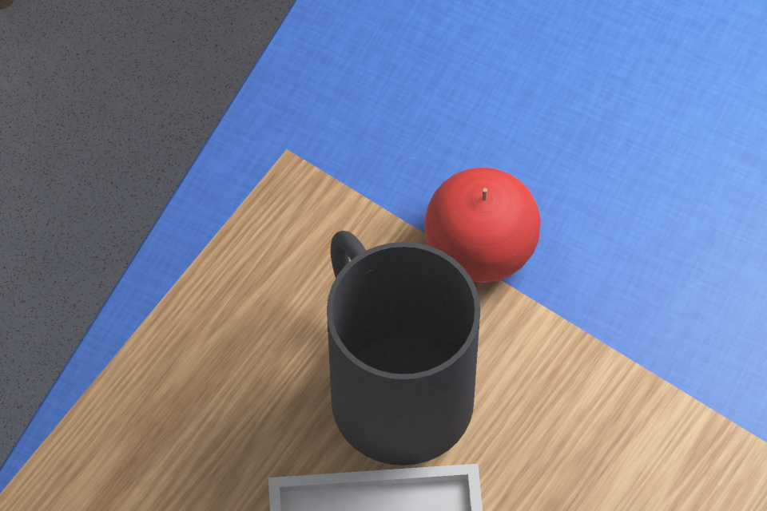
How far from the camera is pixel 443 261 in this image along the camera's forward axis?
1337 mm

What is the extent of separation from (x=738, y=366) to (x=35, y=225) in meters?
1.09

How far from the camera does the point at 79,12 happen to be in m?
2.49

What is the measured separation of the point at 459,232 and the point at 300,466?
0.16 metres

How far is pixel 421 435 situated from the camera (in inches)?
53.88

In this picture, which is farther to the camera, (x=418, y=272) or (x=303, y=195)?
(x=303, y=195)

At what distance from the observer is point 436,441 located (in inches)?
54.46

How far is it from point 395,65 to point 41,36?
1017 millimetres

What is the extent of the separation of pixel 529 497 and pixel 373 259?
0.549 ft

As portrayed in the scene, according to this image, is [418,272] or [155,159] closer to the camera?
[418,272]

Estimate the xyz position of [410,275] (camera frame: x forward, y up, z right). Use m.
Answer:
(1.367, -0.011, 0.015)

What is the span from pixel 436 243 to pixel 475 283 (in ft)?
0.15

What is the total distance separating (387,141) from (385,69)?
0.168 ft

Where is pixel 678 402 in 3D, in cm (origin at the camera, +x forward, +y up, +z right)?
(142.0, -8.4, 16.9)

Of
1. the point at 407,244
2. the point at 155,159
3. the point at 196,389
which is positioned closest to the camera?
the point at 407,244

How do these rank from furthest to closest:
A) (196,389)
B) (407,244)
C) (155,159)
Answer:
(155,159), (196,389), (407,244)

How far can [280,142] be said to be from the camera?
1502 mm

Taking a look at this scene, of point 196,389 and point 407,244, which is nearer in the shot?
point 407,244

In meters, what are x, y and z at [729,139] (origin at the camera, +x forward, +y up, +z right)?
(1.502, 0.070, 0.209)

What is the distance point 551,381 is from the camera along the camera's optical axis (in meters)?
1.43

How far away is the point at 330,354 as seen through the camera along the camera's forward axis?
4.417 feet

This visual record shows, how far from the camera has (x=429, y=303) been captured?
54.76 inches

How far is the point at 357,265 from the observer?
133.7 centimetres
